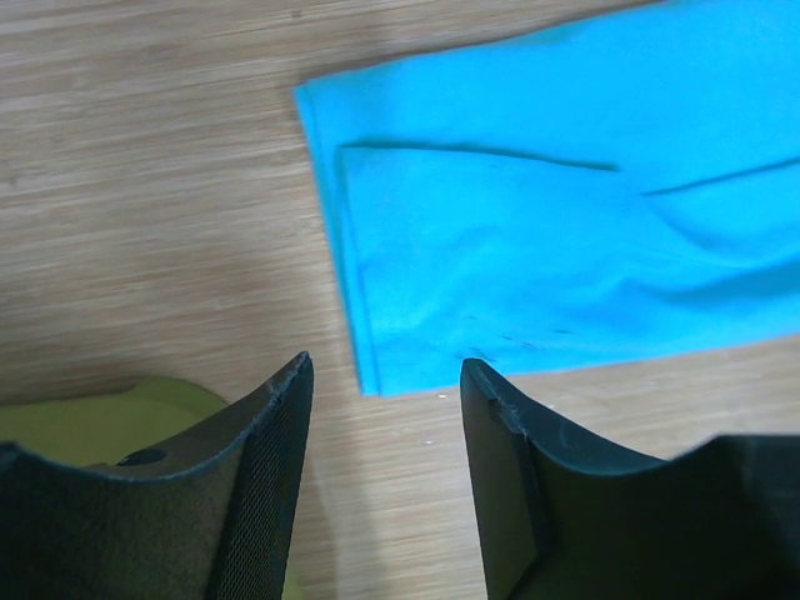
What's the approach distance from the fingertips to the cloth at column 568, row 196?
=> 4.5 inches more.
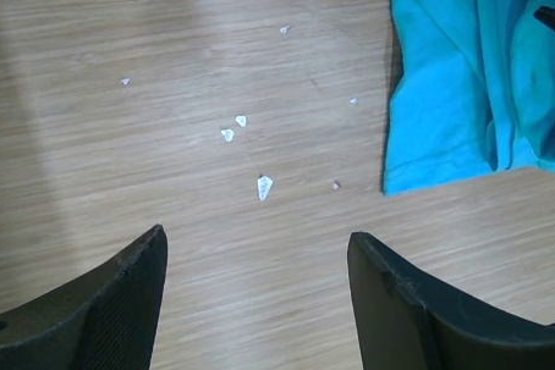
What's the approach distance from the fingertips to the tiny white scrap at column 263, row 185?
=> 3.8 inches more.
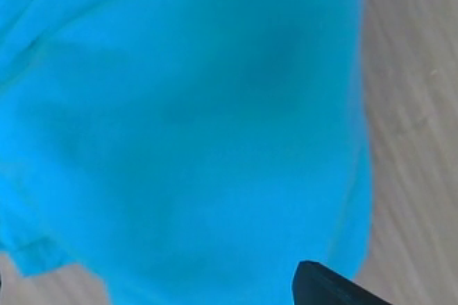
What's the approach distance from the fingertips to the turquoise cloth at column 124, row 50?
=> 4.1 inches more.
